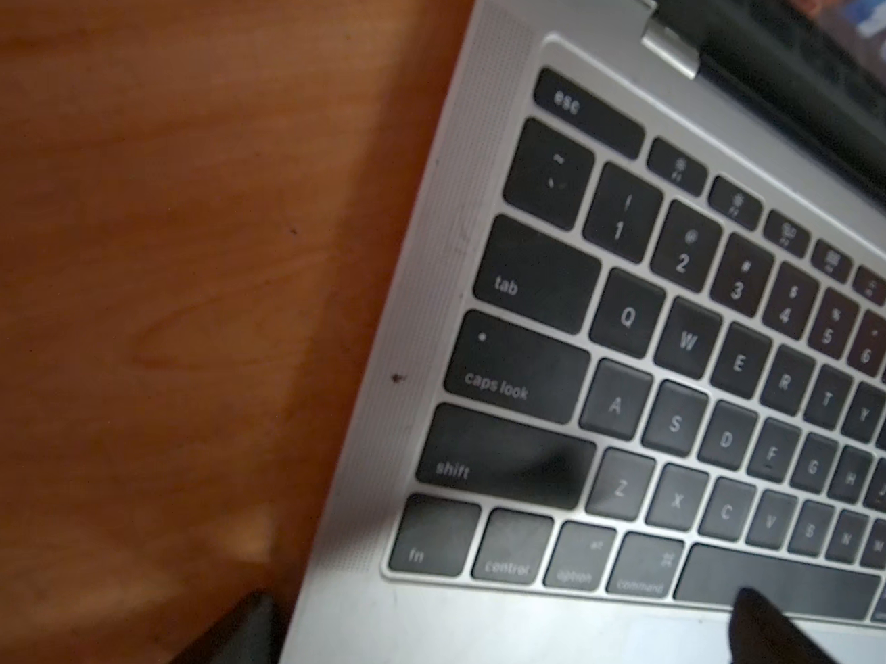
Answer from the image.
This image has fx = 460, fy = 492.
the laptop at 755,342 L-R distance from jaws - Right by 7 cm.
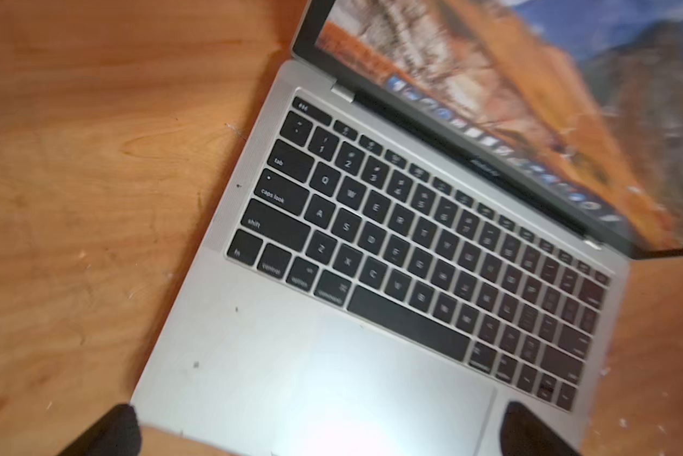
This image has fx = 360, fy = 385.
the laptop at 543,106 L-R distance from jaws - Right by 12 cm.
